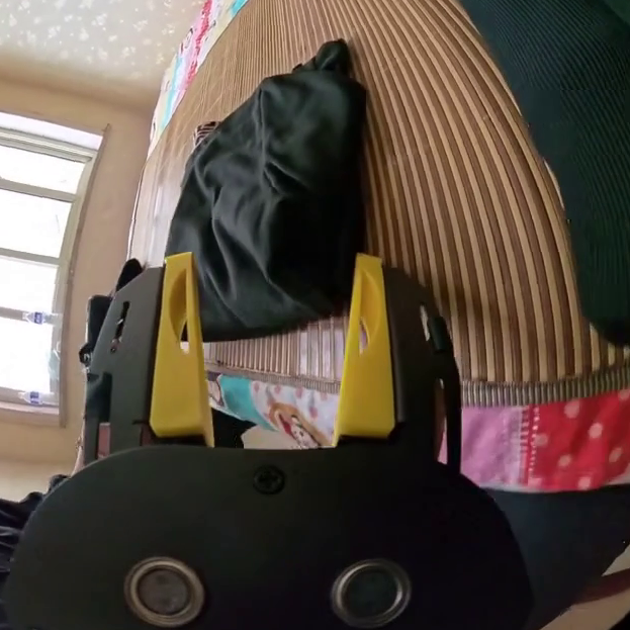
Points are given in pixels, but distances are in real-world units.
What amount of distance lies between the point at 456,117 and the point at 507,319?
0.119 metres

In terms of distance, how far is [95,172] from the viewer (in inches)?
49.87

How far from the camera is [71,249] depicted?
1.223m

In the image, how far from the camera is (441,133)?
14.5cm

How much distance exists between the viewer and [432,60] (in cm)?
14.0

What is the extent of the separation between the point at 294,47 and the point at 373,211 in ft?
0.956

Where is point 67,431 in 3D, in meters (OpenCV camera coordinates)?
(-1.383, 0.760, 1.197)

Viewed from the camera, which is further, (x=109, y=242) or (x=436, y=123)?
(x=109, y=242)

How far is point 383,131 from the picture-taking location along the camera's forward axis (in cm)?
17.6

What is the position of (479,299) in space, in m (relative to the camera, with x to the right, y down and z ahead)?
(0.085, -0.005, 0.136)

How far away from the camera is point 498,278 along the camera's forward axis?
0.128m

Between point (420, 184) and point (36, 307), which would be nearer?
point (420, 184)

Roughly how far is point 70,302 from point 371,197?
5.786ft

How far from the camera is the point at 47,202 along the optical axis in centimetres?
121.0

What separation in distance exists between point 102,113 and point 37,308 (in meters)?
1.374

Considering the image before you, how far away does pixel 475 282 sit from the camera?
5.42 inches

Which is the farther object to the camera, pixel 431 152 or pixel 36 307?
pixel 36 307

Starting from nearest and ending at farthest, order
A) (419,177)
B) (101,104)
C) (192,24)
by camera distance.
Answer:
1. (419,177)
2. (192,24)
3. (101,104)

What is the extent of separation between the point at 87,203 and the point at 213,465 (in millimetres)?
1922

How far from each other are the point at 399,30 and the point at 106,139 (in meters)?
2.014

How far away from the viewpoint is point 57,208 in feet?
4.141

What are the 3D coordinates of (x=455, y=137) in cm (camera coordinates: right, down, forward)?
(8.9, -10.0, 13.9)

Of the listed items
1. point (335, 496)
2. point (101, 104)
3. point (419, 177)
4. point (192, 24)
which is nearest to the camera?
point (335, 496)
